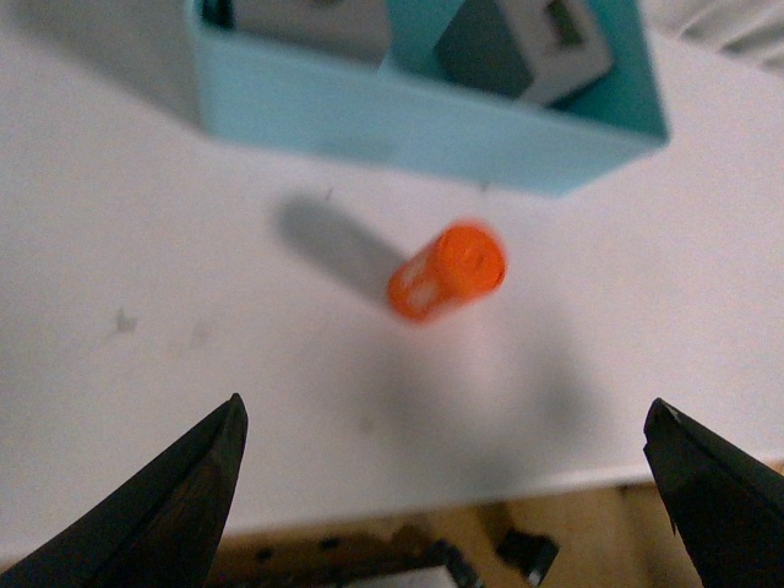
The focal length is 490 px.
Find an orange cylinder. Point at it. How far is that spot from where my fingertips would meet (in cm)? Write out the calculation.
Where the fingertips would meet: pixel (434, 404), depth ≈ 10.2 cm
Orange cylinder: pixel (461, 266), depth ≈ 27.6 cm
Ahead = object depth − fingertip depth = 27.6 − 10.2 = 17.4 cm
Right of the fingertips ≈ 3.0 cm
Down from the fingertips ≈ -4.1 cm
Total distance = √(ahead² + right² + down²) = √(17.4² + 3.0² + (-4.1)²) = 18.1 cm
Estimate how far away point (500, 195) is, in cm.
41.0
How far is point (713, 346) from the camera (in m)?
0.469
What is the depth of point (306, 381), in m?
0.309
